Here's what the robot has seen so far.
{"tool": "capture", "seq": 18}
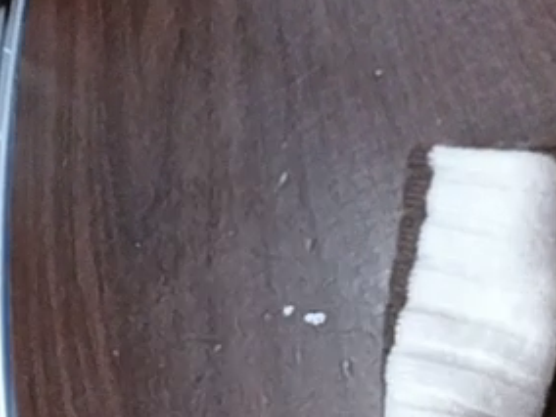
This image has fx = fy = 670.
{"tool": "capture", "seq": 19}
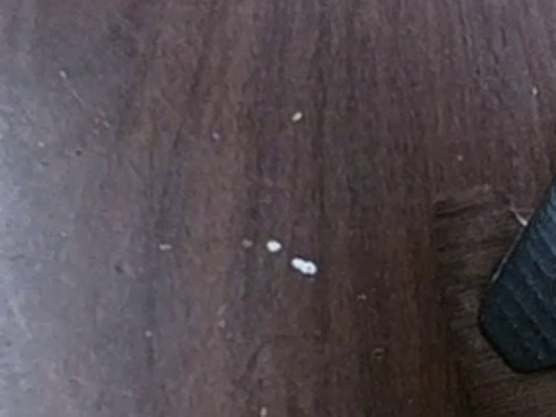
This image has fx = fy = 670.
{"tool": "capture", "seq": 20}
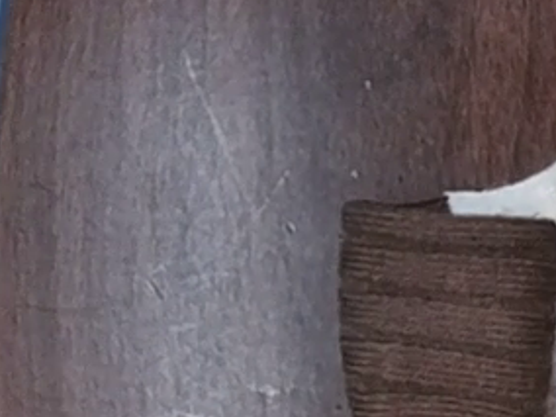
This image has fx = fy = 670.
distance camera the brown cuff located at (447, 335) 94 millimeters.
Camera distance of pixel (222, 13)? That's 122 millimeters.
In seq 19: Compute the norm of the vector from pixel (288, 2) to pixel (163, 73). Roughly 34 millimeters in a straight line.
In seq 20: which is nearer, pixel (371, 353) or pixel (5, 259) Pixel (371, 353).
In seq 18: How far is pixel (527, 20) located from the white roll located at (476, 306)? It comes to 56 millimeters.
